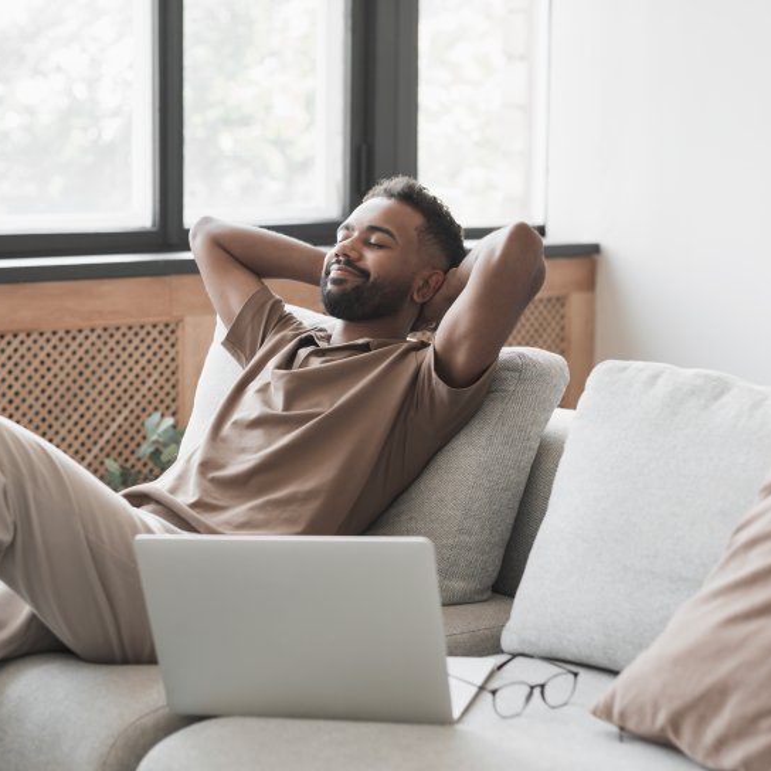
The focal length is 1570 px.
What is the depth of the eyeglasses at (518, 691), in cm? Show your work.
Endpoints: (477, 684), (573, 699)
Physical span ≈ 12.4 cm
Span in pixels = √((573 − 477)² + (699 − 684)²) = 97 px
Depth = focal length × physical span / span in pixels = 1570 × 12.4 / 97 = 200.7 cm
